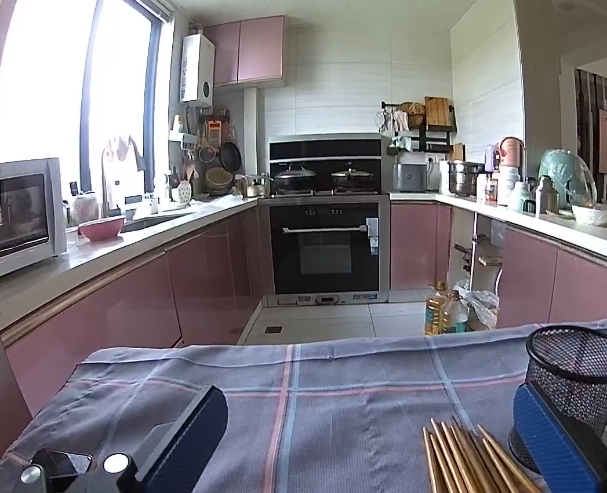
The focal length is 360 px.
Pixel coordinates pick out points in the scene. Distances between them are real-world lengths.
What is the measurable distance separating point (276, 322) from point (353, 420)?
2.110 metres

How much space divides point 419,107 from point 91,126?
2432 mm

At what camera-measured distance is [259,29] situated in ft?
8.294

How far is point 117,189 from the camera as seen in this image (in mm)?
1497

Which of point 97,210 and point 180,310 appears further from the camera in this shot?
point 97,210

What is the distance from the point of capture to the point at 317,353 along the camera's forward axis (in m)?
0.415

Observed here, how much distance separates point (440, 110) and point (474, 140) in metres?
0.550

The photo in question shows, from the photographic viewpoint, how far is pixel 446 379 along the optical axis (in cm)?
34.1

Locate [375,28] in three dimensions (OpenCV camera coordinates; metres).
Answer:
(0.528, -1.932, 2.671)

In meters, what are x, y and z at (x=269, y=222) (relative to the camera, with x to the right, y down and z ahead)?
(-0.244, -0.170, 2.529)

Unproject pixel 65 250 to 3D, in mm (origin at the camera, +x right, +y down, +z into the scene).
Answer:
(-673, -10, 838)

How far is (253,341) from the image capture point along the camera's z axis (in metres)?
2.114

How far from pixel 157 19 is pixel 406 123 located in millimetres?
2158

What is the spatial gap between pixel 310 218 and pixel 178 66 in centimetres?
153.9

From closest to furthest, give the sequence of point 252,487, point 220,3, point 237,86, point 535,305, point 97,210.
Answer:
point 252,487 < point 535,305 < point 97,210 < point 220,3 < point 237,86

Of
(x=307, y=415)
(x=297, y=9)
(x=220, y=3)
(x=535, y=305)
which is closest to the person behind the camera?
(x=307, y=415)

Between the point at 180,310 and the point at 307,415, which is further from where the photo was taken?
the point at 180,310

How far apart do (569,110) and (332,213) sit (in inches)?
103.29

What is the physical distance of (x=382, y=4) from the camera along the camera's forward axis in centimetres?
224.6

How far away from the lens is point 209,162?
2821mm

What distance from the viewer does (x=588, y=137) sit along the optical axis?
2646mm

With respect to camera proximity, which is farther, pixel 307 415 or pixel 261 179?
pixel 261 179

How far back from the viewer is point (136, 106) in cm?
210.1
